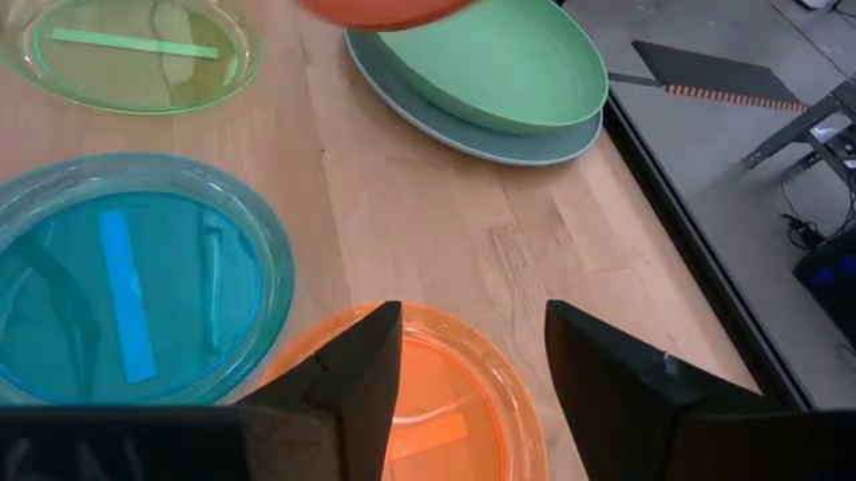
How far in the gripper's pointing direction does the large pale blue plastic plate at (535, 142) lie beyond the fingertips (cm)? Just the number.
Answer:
27.8
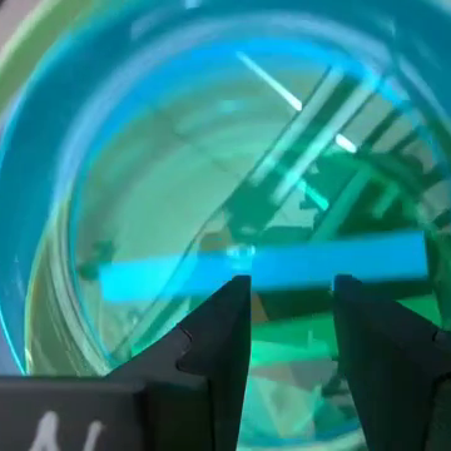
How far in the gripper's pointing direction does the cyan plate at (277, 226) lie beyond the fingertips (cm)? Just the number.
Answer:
2.0
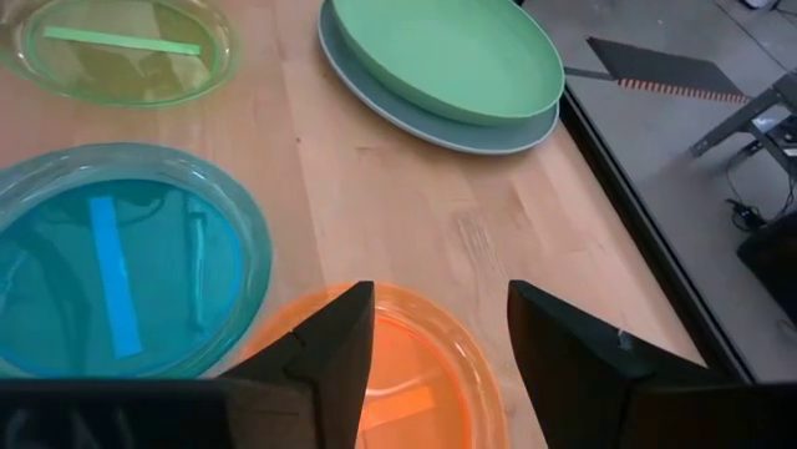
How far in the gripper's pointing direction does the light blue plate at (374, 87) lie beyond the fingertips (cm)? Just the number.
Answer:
26.5
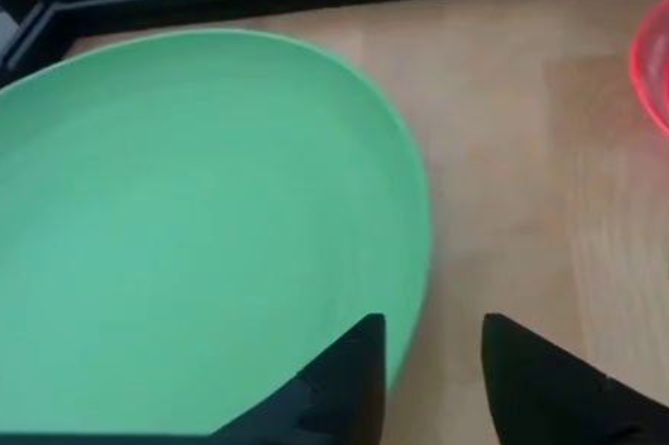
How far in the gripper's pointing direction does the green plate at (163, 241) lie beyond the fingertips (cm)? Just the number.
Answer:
10.6
